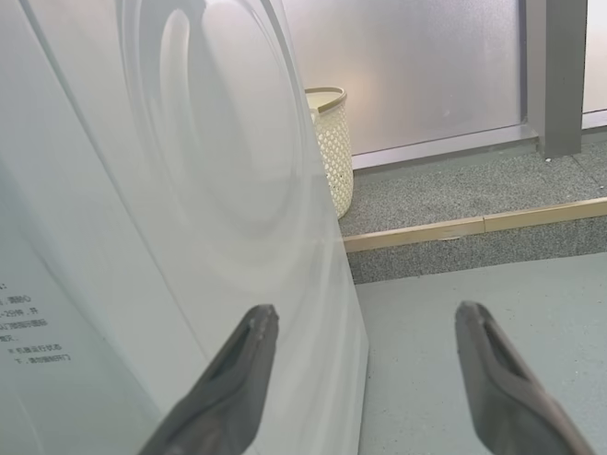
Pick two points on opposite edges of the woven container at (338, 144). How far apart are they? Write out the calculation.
Real size ≈ 23.1 cm
Endpoints: (324, 88), (351, 197)
Size in pixels = √((351 − 324)² + (197 − 88)²) = 112 px
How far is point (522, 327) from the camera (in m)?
0.794
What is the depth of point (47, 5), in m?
0.184
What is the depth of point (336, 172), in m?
0.911
